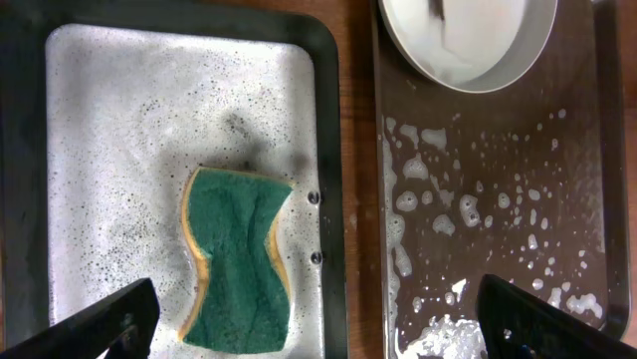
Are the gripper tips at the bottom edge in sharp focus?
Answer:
No, the dark gripper tips at the bottom look blurry.
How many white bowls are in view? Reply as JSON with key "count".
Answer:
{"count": 1}
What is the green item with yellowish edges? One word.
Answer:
Sponge
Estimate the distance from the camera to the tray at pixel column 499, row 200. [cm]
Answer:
31.3 cm
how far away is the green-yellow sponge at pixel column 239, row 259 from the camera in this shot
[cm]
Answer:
21.3 cm
